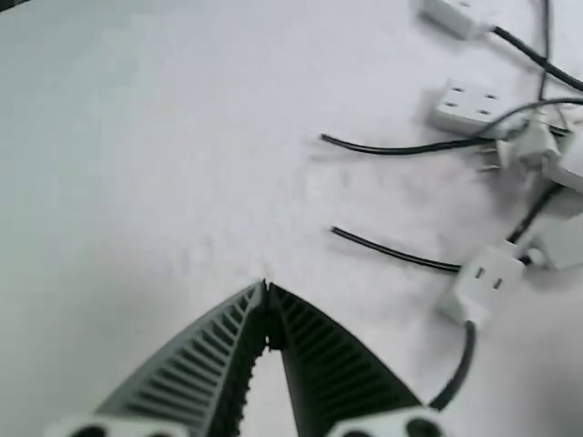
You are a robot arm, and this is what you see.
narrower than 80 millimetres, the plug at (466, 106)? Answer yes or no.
Yes.
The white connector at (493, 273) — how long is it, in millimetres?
60
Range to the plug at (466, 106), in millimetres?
274
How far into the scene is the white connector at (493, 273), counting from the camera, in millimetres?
250
